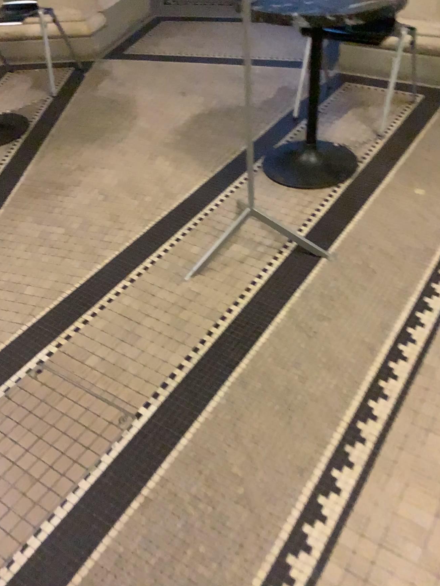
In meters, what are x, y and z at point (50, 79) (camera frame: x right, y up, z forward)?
(-1.13, 1.43, 3.57)

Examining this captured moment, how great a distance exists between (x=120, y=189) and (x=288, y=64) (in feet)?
5.64

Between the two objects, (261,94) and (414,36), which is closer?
(414,36)

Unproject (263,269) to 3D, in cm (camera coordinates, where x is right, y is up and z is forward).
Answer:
(16, 8, 192)

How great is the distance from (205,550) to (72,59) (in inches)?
138

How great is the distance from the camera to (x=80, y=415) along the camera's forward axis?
1.50 m

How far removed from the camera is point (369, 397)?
1.48 m

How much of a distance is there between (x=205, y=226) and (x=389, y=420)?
1.08m

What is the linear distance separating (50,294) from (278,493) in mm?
1085

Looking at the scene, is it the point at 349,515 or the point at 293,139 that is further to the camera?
the point at 293,139

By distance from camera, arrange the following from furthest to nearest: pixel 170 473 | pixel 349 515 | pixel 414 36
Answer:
pixel 414 36
pixel 170 473
pixel 349 515

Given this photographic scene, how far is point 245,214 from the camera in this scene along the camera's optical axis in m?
2.15

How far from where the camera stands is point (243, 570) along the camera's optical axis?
117cm

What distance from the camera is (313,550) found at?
118cm

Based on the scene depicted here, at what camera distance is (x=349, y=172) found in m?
2.38

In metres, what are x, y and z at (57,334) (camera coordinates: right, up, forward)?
(-0.53, -0.14, 1.76)

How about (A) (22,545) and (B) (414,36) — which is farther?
(B) (414,36)

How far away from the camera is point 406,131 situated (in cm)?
266

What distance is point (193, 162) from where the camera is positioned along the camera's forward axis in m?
2.56

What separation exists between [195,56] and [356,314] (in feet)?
8.79

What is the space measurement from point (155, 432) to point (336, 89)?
2.41m

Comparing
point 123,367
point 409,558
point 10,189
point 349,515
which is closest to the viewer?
point 409,558

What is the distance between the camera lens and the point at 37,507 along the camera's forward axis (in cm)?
131
